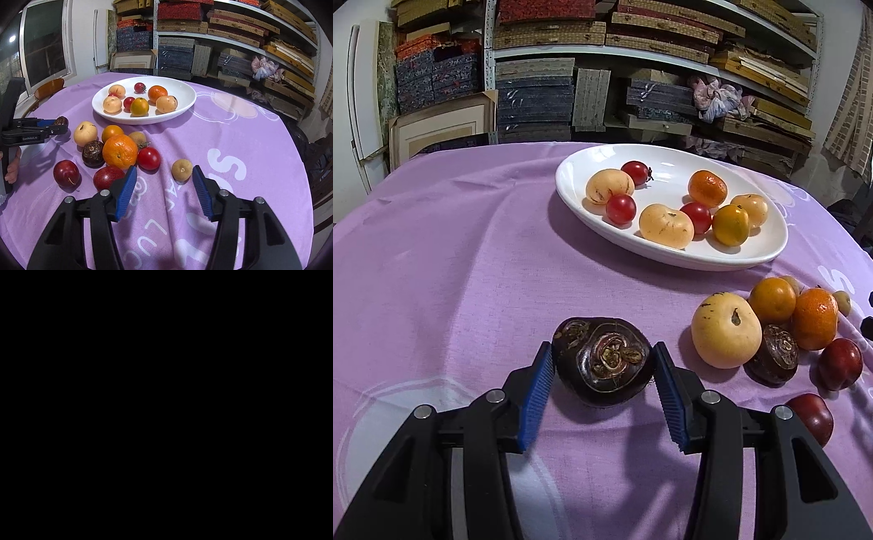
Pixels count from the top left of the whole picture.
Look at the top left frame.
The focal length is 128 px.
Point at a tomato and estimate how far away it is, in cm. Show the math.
Position in the image: (149, 158)
Opposite edges: (137, 156), (161, 161)
Apparent size = √((161 − 137)² + (161 − 156)²) = 25 px
Real size ≈ 3.1 cm
Distance from the camera = focal length × real size ÷ apparent size = 128 × 3.1 ÷ 25 = 15.9 cm
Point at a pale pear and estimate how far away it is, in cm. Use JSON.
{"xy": [85, 133], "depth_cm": 17.9}
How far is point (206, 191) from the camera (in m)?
0.07
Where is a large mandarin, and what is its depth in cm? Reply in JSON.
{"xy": [120, 152], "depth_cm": 14.8}
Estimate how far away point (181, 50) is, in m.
1.12
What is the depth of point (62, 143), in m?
0.20
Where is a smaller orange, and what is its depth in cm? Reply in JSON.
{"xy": [112, 132], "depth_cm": 18.0}
